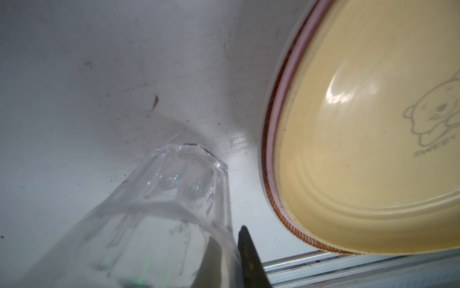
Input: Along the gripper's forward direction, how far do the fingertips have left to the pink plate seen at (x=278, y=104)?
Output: Estimated 0.6 centimeters.
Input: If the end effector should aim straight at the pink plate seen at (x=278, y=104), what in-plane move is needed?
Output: That's 2.2 centimeters to the right and 6.9 centimeters up.
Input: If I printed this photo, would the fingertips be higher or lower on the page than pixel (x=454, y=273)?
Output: In the photo, the fingertips appear higher than pixel (x=454, y=273).
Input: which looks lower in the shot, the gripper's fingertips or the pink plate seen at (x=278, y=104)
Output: The gripper's fingertips are lower in the shot.
